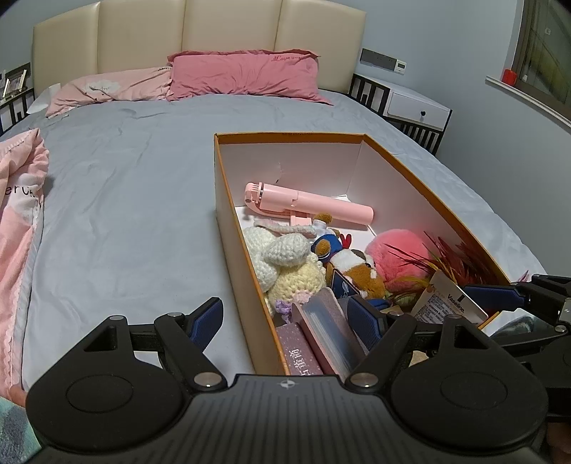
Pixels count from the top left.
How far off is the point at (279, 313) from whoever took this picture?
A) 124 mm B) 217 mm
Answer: B
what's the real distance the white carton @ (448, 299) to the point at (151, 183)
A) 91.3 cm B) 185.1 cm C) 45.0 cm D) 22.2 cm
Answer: C
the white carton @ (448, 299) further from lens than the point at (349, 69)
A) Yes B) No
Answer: B
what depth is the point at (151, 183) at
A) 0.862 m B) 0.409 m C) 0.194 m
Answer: B
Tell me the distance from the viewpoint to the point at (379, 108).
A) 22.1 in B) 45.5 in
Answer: B
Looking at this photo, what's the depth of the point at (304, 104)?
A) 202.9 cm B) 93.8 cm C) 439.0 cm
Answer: B
